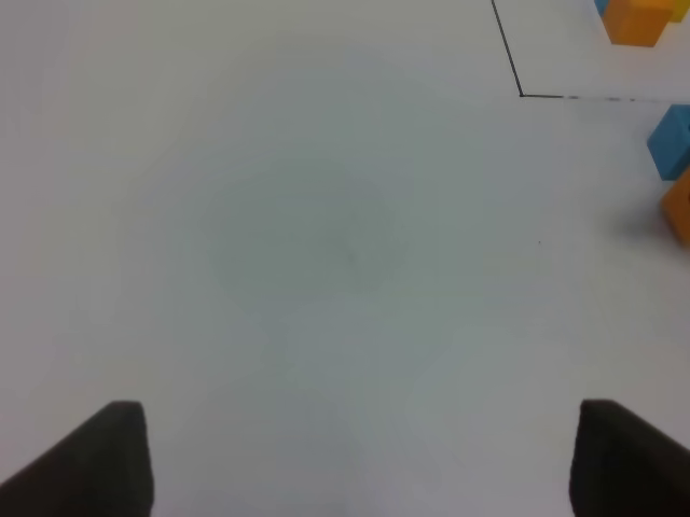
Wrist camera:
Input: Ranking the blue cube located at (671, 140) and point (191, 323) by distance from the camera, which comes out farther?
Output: The blue cube located at (671, 140).
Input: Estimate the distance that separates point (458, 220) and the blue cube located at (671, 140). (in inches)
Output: 6.7 in.
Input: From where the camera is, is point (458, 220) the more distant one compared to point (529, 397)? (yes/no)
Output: Yes.
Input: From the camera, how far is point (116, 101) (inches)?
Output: 18.3 in.
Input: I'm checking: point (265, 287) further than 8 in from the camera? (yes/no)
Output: Yes.
